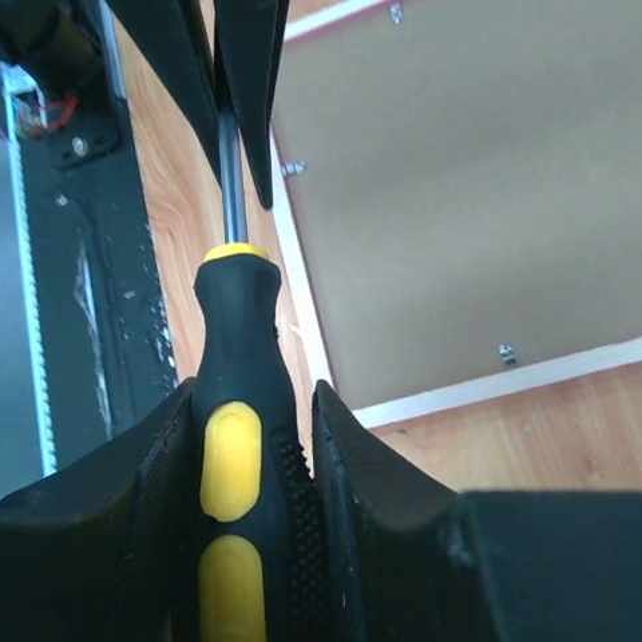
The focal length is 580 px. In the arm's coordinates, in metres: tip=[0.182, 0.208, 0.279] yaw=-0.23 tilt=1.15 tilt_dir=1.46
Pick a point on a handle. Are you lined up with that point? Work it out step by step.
Handle: at (234, 401)
Spot straight below the gripper: (257, 393)
Offset right in the image ≈ 0.006 m, after correcting for the viewing angle (in raw pixels, the point is left of the landing spot)
Offset up in the image ≈ -0.007 m
Image right, in the arm's axes = (cos(yaw), sin(yaw)) = (cos(-0.23), sin(-0.23)) = (0.974, -0.228)
Image up, in the arm's axes = (-sin(yaw), cos(yaw)) = (0.228, 0.974)
Move = offset right * image right + offset up * image up = 0.006 * (0.974, -0.228) + (-0.007) * (0.228, 0.974) = (0.004, -0.008) m
Target = tip + move = (0.182, 0.208) + (0.004, -0.008) = (0.186, 0.200) m
Length of the move = sqrt(0.004^2 + (-0.008)^2) = 0.009 m
Lined up (within 0.02 m)? 0.009 < 0.02, so yes
